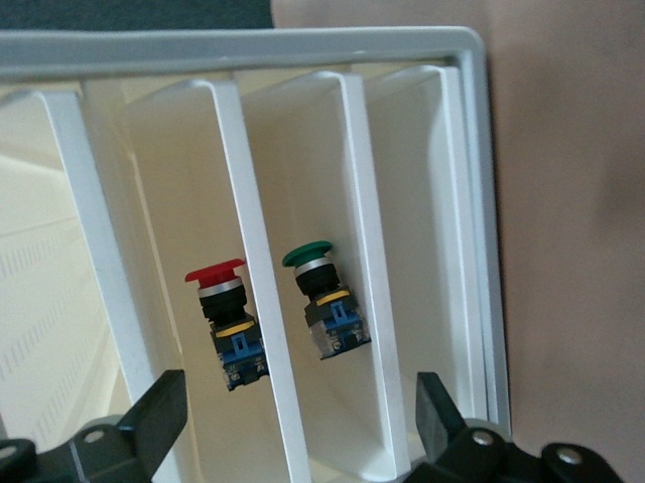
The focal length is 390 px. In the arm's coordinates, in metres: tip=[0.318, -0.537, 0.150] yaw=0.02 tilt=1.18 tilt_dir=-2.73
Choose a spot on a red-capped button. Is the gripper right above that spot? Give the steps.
Red-capped button: at (218, 274)
Spot straight below the gripper: (557, 300)
Offset right in the picture: about -0.116 m
Offset up in the picture: about 0.001 m
Picture right, in the arm's axes = (cos(yaw), sin(yaw)) = (cos(0.02), sin(0.02)) = (1.000, 0.020)
Picture up, in the arm's axes = (-sin(yaw), cos(yaw)) = (-0.020, 1.000)
Move = offset right * picture right + offset up * picture up = -0.116 * (1.000, 0.020) + 0.001 * (-0.020, 1.000) = (-0.116, -0.001) m
Target = tip + move = (0.318, -0.537) + (-0.116, -0.001) = (0.202, -0.538) m
Length of the move = sqrt((-0.116)^2 + (-0.001)^2) = 0.116 m
Lined up (within 0.02 m)? 0.116 >= 0.02, so no
